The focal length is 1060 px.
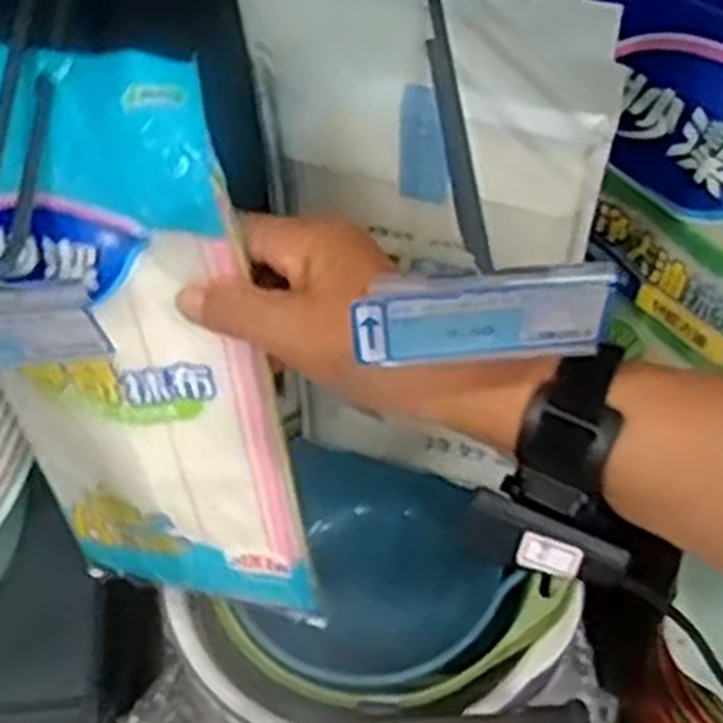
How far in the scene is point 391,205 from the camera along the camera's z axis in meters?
0.55

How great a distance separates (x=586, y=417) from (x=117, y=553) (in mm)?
355

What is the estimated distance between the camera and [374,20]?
484 millimetres

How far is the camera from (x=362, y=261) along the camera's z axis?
17.79 inches

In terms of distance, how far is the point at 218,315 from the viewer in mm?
477

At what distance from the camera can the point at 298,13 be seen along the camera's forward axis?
49.3 centimetres

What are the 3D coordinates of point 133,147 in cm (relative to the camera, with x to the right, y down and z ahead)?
(-9.2, -8.6, 44.0)

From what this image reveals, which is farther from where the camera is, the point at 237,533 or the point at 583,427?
the point at 237,533

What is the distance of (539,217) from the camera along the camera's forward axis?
513 mm

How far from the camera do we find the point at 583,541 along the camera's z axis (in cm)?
43.0

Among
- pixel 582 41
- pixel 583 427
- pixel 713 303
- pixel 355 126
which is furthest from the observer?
pixel 713 303

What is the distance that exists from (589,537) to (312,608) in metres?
0.27

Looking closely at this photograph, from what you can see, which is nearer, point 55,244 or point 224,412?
point 55,244

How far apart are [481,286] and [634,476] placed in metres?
0.12

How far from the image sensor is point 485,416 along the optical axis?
0.43 m

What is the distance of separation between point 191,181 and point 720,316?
0.30m

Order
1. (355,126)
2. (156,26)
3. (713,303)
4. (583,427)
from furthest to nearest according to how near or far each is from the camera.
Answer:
(156,26)
(713,303)
(355,126)
(583,427)

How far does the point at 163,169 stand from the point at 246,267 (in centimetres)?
6.0

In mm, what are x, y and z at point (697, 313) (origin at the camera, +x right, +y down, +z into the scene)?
(186, -26, 582)

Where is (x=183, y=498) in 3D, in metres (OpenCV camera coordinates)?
(-0.098, 0.076, 0.593)

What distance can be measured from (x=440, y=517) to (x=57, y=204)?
1.640 feet

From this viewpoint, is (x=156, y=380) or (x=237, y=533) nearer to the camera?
(x=156, y=380)

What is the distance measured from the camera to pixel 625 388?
1.344ft
